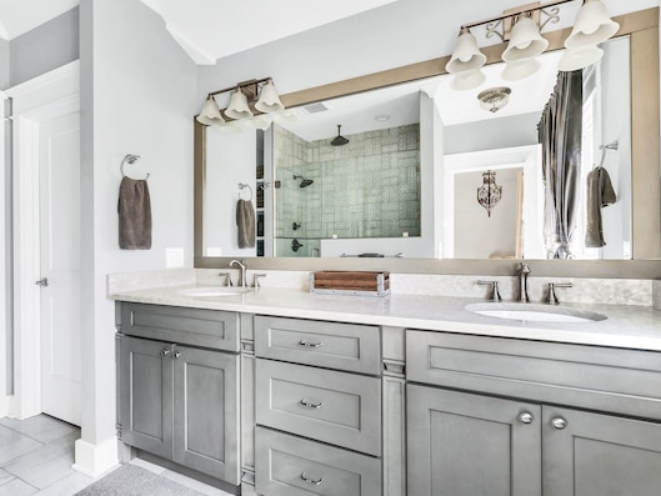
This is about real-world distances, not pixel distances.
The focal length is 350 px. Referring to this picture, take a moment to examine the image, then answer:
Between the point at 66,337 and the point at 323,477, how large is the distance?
6.50 ft

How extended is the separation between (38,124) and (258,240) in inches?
68.4

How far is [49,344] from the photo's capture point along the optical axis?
237 cm

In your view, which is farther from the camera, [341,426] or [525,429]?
[341,426]

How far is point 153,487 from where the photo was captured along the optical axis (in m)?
1.71

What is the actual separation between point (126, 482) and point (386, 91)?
2.46 metres

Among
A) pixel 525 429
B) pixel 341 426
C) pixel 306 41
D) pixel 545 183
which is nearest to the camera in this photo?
pixel 525 429

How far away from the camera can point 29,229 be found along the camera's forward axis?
2349 millimetres

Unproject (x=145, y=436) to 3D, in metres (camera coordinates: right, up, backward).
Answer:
(-0.96, -0.98, -1.80)

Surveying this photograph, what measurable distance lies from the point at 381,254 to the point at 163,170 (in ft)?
4.96

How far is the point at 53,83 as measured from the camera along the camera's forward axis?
6.98 feet

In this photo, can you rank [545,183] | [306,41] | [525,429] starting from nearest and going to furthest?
[525,429] → [545,183] → [306,41]

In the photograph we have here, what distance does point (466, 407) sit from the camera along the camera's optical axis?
1.14 meters

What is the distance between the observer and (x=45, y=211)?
2.35 metres

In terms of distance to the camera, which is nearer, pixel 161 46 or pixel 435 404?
pixel 435 404

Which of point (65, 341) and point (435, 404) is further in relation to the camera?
point (65, 341)

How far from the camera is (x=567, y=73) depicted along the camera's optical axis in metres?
1.58

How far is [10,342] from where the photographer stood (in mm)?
2396

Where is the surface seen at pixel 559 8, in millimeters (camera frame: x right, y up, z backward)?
(1032, 1083, -1555)

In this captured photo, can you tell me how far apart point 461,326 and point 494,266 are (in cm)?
69

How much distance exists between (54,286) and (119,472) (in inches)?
51.4

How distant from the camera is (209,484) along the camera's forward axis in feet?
5.69

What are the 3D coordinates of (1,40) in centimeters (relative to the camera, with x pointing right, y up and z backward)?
(-225, 142, -235)
